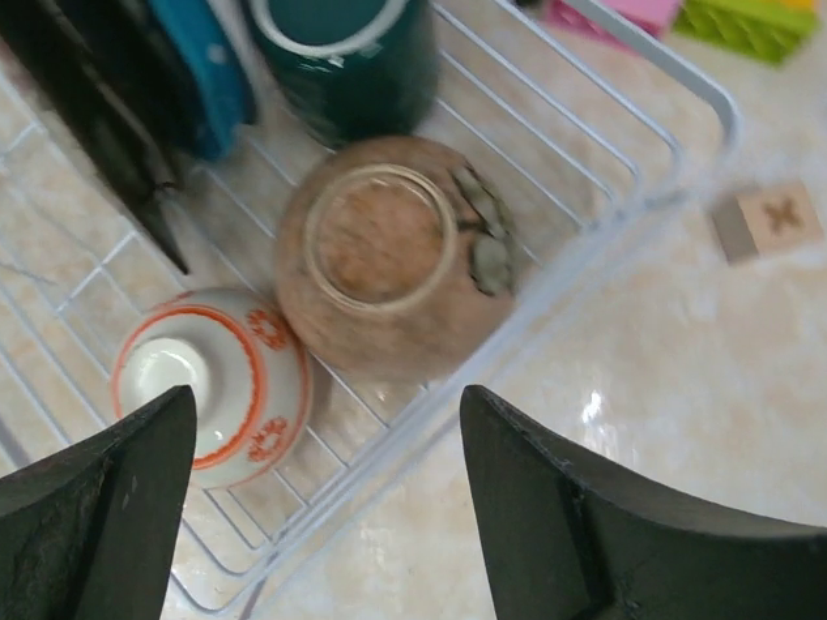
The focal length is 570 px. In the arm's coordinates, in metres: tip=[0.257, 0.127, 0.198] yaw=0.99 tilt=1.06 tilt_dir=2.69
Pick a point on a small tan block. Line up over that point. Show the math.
Small tan block: at (767, 219)
Where the gripper would land: (404, 408)
Gap right in the picture ≈ 0.182 m
Gap up in the picture ≈ 0.089 m
Picture right, in the arm's axes = (cos(yaw), sin(yaw)) = (cos(0.99), sin(0.99)) = (0.549, 0.836)
Picture up, in the arm's axes = (-sin(yaw), cos(yaw)) = (-0.836, 0.549)
Move = gap right × picture right + gap up × picture up = 0.182 × (0.549, 0.836) + 0.089 × (-0.836, 0.549) = (0.026, 0.201) m
Target = tip + move = (0.257, 0.127) + (0.026, 0.201) = (0.283, 0.328) m
Length of the move = √(0.026² + 0.201²) = 0.203 m
Lined up before the move (within 0.02 m)? 0.203 ≥ 0.02, so no
